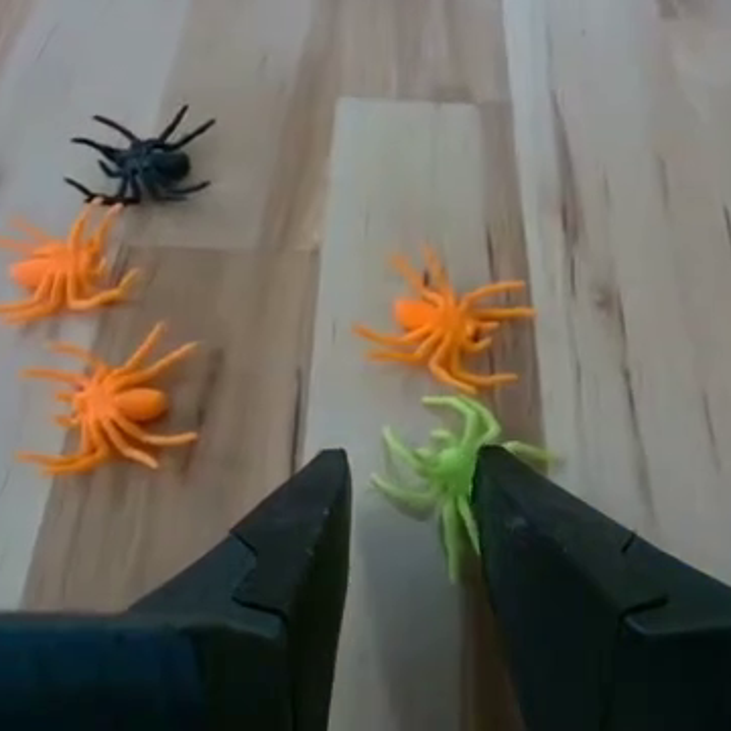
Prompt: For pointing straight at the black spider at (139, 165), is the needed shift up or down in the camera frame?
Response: up

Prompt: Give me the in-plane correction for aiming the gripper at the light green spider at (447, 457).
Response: right 6mm; up 1mm

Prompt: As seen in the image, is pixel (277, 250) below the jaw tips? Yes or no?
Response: no

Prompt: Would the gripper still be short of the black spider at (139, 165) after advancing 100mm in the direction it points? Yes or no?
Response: no

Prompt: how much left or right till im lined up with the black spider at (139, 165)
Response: left 61mm

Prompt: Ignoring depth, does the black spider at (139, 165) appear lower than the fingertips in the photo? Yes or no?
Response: no

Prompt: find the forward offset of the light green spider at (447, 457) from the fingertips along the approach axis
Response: approx. 9mm

